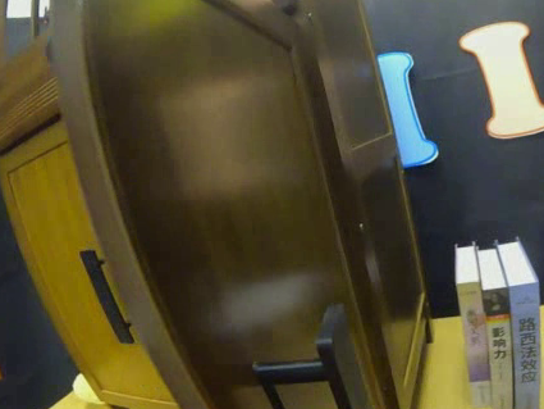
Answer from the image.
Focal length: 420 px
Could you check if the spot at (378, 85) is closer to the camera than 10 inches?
No.
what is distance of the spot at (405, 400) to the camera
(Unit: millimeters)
Seen from the camera, the spot at (405, 400) lies at a depth of 402 millimeters.
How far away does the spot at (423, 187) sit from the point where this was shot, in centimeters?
From the viewpoint of this photo, the spot at (423, 187) is 89.4 centimeters away.
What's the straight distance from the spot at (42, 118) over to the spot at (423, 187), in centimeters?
The spot at (42, 118) and the spot at (423, 187) sit about 78.6 centimeters from each other.
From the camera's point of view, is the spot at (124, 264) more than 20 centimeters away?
No.
